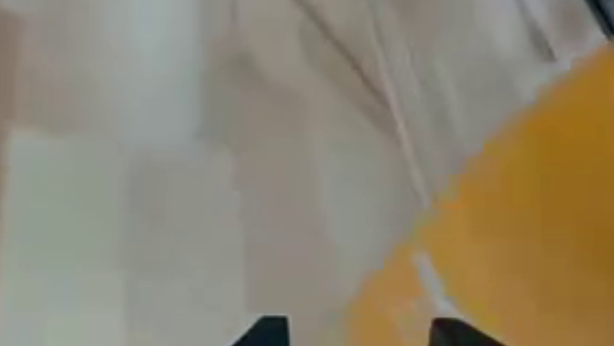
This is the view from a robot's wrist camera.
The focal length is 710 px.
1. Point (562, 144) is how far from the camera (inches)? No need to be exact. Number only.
5
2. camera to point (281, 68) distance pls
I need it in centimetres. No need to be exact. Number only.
37
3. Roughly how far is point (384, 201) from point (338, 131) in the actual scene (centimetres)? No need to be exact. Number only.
4
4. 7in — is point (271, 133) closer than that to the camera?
no
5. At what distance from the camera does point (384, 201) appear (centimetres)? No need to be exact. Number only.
33
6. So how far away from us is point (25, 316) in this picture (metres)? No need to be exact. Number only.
0.24
